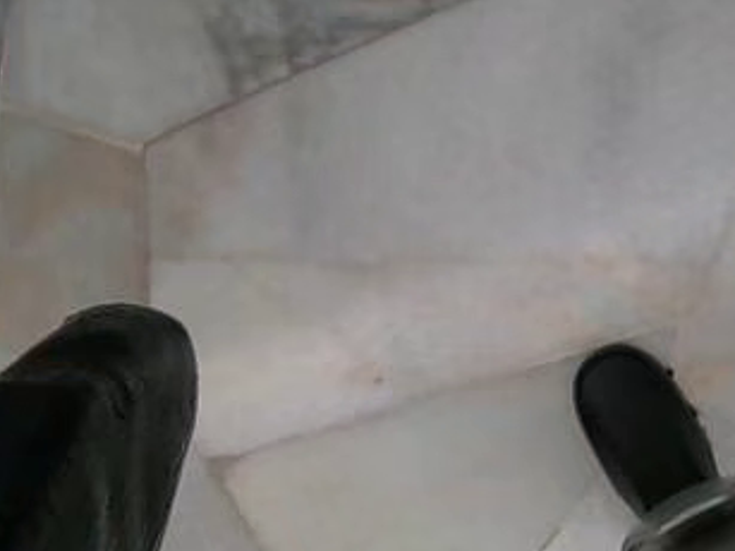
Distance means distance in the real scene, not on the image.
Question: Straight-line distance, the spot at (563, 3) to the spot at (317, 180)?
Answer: 20.0 cm

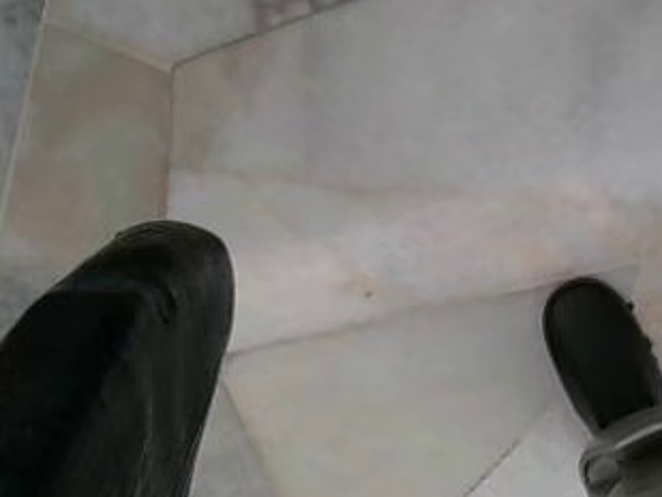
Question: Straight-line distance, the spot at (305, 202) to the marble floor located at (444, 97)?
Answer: 13.3 cm

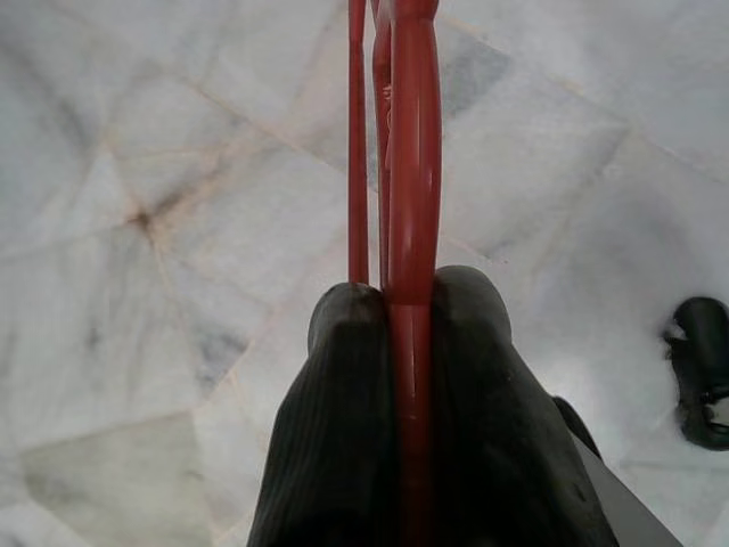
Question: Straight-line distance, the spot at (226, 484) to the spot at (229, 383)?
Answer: 16.1 cm

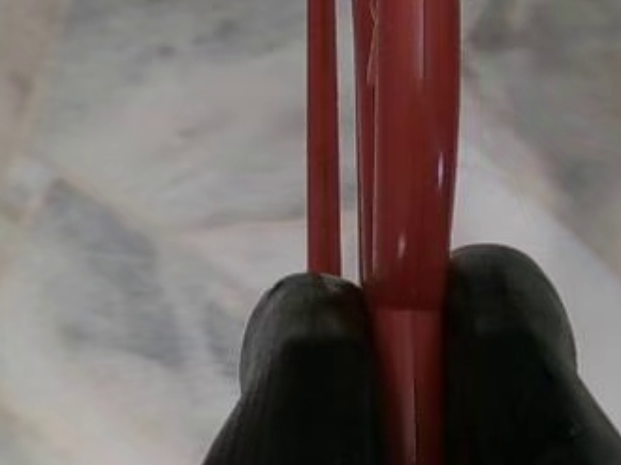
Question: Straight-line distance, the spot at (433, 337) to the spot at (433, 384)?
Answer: 0.5 cm

